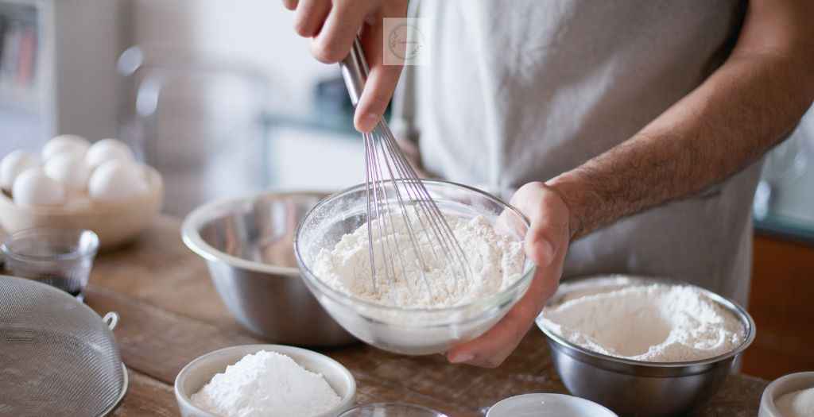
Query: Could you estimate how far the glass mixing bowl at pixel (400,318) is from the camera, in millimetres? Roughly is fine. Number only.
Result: 872
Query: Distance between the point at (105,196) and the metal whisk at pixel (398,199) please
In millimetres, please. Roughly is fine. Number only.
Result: 486
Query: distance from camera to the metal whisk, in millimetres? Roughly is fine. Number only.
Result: 1002
